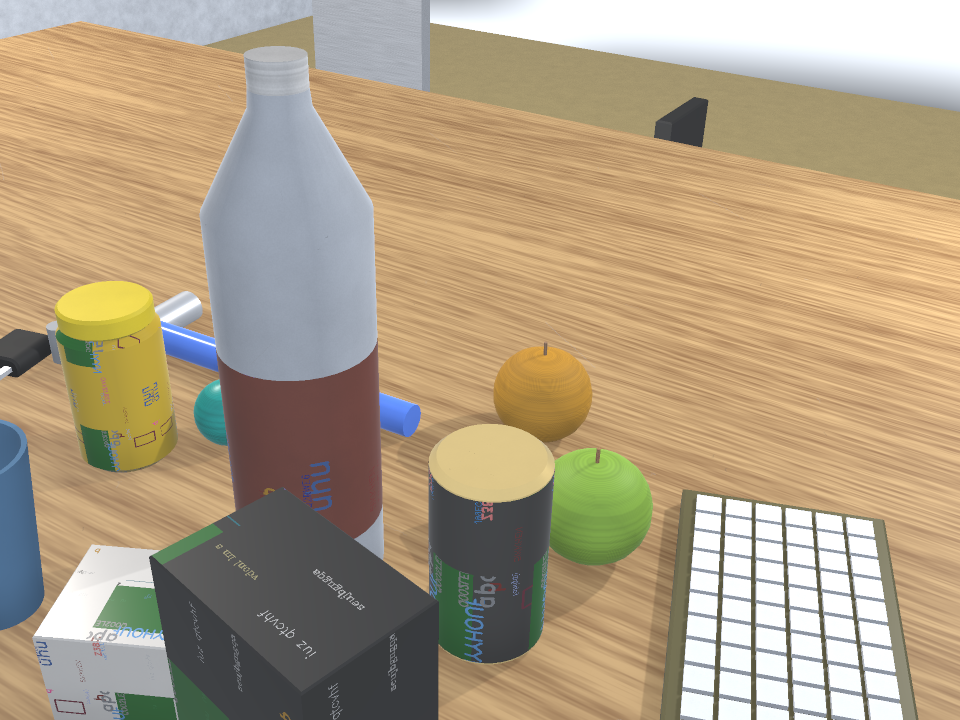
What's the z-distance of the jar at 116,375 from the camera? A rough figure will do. The camera is 67 cm from the jar at 116,375.
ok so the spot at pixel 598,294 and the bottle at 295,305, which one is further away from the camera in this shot My answer is the spot at pixel 598,294.
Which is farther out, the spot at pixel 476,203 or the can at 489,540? The spot at pixel 476,203 is farther.
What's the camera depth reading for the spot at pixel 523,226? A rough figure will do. The spot at pixel 523,226 sits about 110 cm away.
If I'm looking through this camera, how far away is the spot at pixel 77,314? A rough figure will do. I'd say 66 cm.
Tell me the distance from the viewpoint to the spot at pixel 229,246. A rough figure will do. Somewhere near 50 cm.
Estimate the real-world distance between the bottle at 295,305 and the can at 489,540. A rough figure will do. Somewhere around 15 cm.
